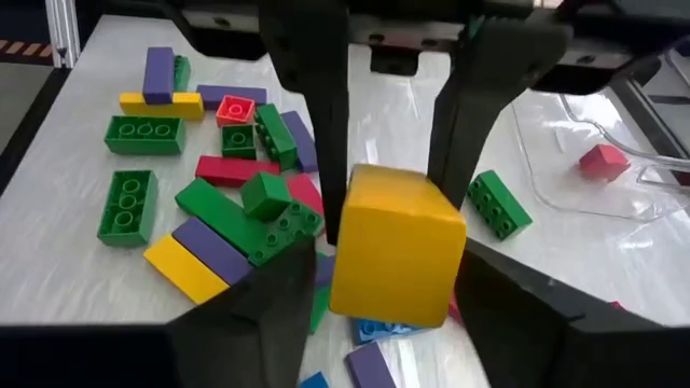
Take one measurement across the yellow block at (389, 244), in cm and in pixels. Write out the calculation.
Actual span: about 3.3 cm
Edge pixels: (338, 237), (461, 255)
Apparent span = sqrt((461 - 338)^2 + (255 - 237)^2) = 124 px
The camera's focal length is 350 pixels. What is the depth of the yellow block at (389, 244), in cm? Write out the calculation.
Depth = focal length * actual span / apparent span = 350 * 3.3 / 124 = 9.3 cm
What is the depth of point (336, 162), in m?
0.129
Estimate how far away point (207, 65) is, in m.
0.438
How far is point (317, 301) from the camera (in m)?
0.282
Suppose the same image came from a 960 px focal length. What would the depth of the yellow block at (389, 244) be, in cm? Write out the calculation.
Depth = focal length * actual span / apparent span = 960 * 3.3 / 124 = 25.5 cm
